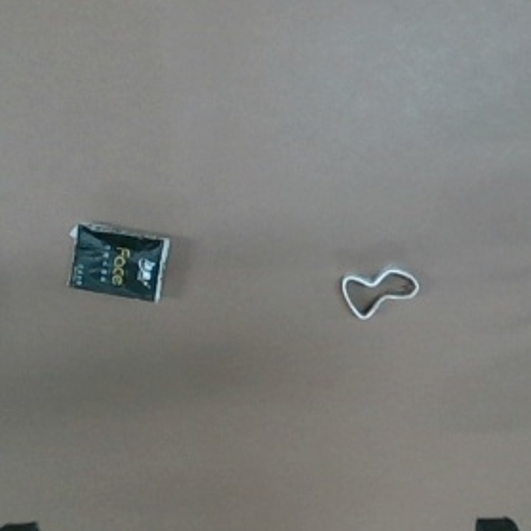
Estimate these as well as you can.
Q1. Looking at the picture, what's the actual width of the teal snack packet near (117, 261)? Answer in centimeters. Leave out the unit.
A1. 8

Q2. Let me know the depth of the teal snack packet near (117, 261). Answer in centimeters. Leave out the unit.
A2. 61

